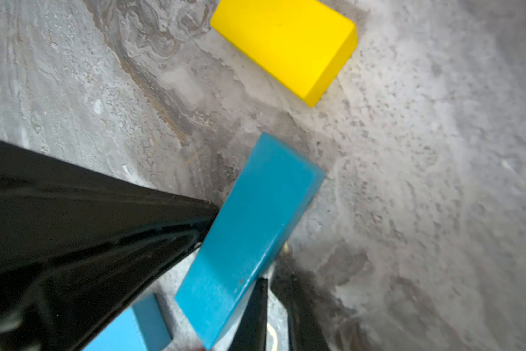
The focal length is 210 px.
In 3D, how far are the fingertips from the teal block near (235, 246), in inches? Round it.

1

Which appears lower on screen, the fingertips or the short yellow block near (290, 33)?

the fingertips

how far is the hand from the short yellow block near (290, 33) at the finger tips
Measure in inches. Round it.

4

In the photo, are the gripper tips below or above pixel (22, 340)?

above

